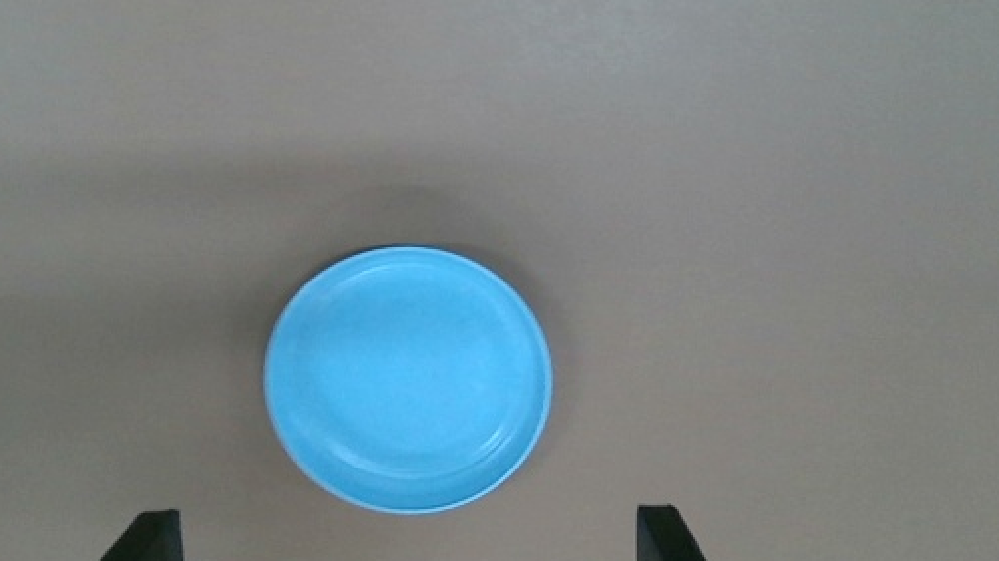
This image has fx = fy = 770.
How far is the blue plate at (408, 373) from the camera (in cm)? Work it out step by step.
Real size ≈ 19.7 cm
Edges: (265, 379), (550, 379)
Size in the image = 550 − 265 = 285 px
Depth = focal length × real size / size in the image = 770 × 19.7 / 285 = 53.2 cm
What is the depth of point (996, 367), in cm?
55.2
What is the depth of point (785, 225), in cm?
53.2
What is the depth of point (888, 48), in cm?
50.7
